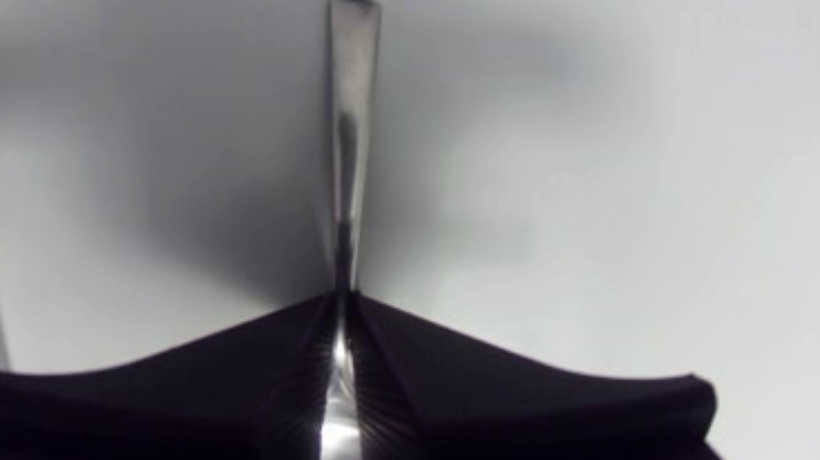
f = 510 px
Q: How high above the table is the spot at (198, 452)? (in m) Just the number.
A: 0.079
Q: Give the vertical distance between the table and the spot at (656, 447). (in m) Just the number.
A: 0.079
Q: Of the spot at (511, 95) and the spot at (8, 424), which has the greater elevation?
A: spot at (8, 424)
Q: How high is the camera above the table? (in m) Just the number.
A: 0.112
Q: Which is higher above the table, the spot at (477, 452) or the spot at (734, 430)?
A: spot at (477, 452)
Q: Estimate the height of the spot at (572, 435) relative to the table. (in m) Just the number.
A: 0.080
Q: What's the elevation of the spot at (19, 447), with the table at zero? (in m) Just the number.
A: 0.079
